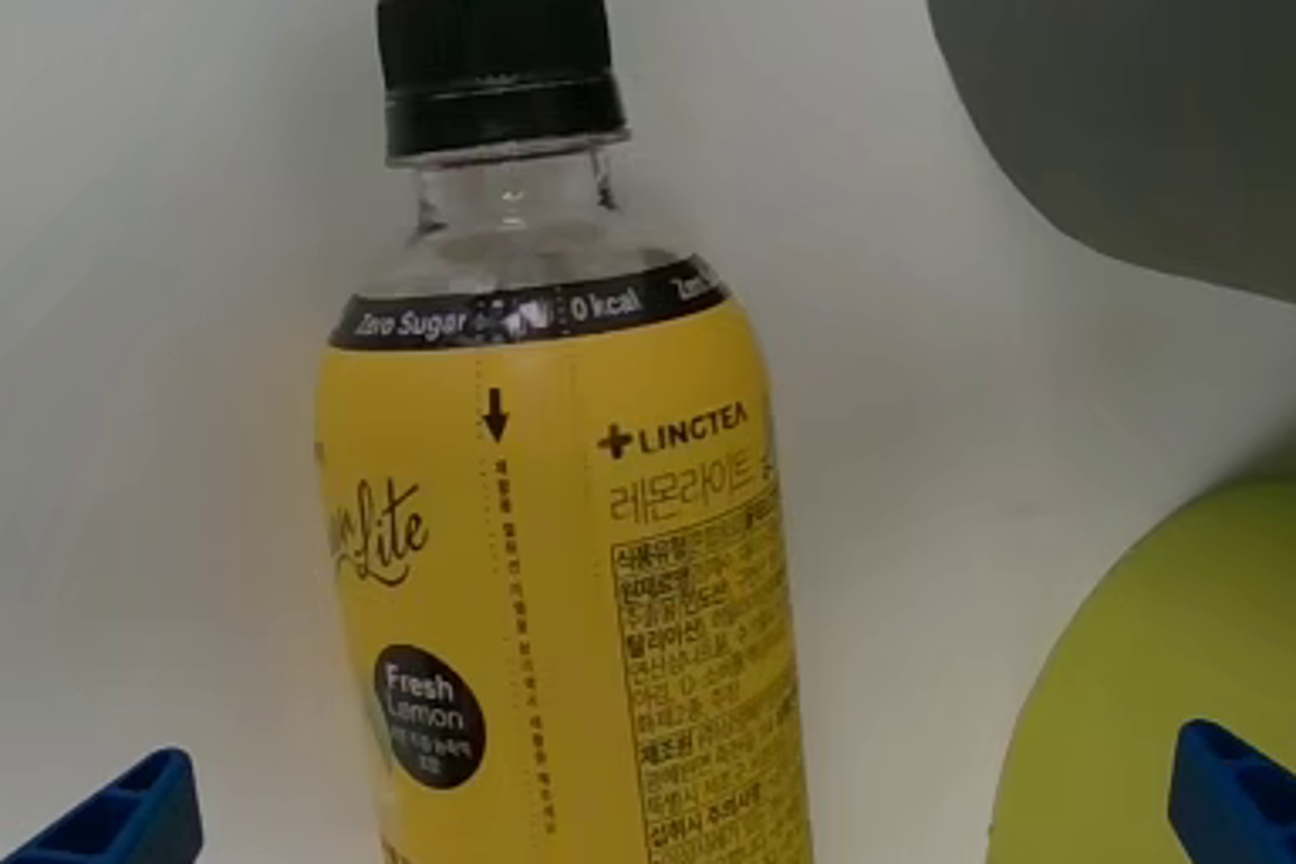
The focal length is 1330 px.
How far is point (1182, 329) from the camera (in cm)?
29.5
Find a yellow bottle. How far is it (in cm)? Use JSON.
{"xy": [588, 828], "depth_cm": 16.7}
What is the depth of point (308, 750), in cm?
21.0
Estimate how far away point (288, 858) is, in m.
0.212
